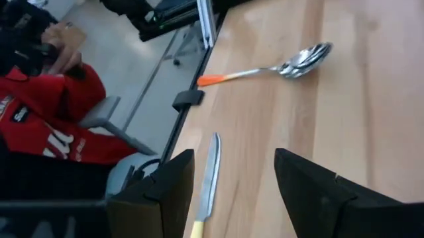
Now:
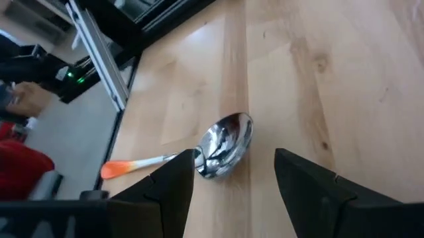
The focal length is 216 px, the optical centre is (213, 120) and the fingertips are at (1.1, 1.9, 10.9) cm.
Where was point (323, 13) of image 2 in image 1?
out of view
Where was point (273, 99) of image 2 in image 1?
[338, 42]
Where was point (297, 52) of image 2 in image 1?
[358, 20]
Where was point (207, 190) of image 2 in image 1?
[287, 88]
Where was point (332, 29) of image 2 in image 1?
[384, 9]
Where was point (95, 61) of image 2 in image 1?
[200, 6]
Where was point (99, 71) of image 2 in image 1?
[200, 15]
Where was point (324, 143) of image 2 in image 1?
[364, 64]
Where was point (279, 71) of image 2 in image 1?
[344, 29]
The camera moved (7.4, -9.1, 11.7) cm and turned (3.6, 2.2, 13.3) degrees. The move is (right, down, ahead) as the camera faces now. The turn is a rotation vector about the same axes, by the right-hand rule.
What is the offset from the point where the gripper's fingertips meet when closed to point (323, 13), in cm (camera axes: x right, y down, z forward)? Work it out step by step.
Match in image 1: out of view, so can't triangulate
Depth by eye ≈ 14.9 cm
Right of the camera ≈ 7.7 cm
Down from the camera ≈ -7.5 cm
Offset = (right, down, depth) - fingertips = (7.7, -7.5, 14.9) - (1.1, 1.9, 10.9) = (6.6, -9.4, 4.0) cm
Would closing now pinch that exact spot? no
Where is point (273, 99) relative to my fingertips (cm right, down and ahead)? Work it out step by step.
Match in image 1: (338, 42)
Lens distortion: small
Corrected for the turn = (338, 42) rotated by (-3.6, -2.2, -13.3) degrees = (306, 34)
Disparity in y = 34 - 99 = -65 px
Pixels from centre = 34 - 120 = -86 px
Depth = (focal length × move down - pixels from centre × move ahead) / disparity = (216 × (-9.1) - (-86) × 11.7) / (-65) = (-1965.6 - (-1006.2)) / (-65) = -959.4 / (-65) = 14.8 cm
Right of the camera = (x - centre x) × depth / focal length = (273 - 213) × 14.8 / 216 = 4.1 cm
Down from the camera = (y - centre y) × depth / focal length = (99 - 120) × 14.8 / 216 = -1.4 cm
Offset = (right, down, depth) - fingertips = (4.1, -1.4, 14.8) - (1.1, 1.9, 10.9) = (3.0, -3.3, 3.9) cm
Would closing now pinch that exact spot? no
